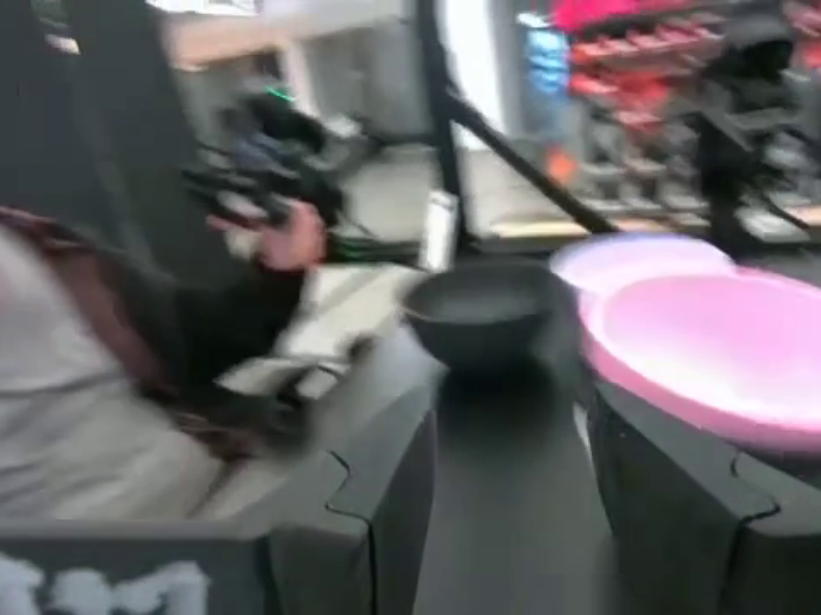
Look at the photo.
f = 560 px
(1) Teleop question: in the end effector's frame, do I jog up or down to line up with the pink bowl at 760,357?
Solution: In the gripper frame, pointing straight at the pink bowl at 760,357 requires the gripper to move down.
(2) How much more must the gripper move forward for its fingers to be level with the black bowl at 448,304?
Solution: Counting only the direction the gripper points, the black bowl at 448,304 is ahead of the jaw tips by 42.4 cm.
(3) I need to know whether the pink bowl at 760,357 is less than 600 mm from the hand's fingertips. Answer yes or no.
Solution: yes
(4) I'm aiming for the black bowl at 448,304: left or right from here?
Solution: Aligning the TCP with the black bowl at 448,304 requires a shift to the left.
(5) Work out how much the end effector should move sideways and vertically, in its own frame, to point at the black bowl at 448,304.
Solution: The alignment correction needed for the black bowl at 448,304 in gripper coordinates is 2.0 cm to the left and 13.2 cm down.
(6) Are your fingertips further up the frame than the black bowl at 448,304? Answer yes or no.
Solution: No.
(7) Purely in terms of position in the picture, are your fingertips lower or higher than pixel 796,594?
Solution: The fingertips are higher in the picture.
